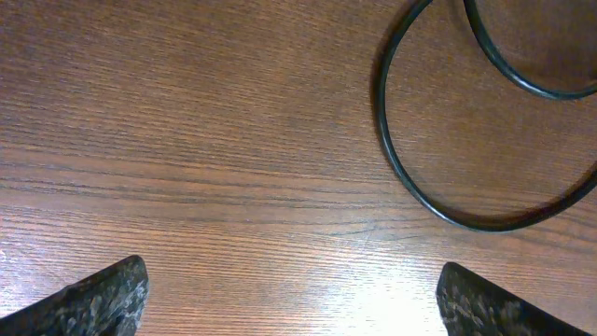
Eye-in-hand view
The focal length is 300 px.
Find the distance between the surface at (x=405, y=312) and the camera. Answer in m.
I'd say 0.206m.
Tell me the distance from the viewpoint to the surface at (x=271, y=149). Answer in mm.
Roughly 165mm from the viewpoint.
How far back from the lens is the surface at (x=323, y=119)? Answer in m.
The surface at (x=323, y=119) sits about 0.169m away.
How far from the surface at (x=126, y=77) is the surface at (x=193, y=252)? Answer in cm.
Looks like 9.5cm.
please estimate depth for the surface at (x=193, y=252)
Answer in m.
The surface at (x=193, y=252) sits about 0.166m away.
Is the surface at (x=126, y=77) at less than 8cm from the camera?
No
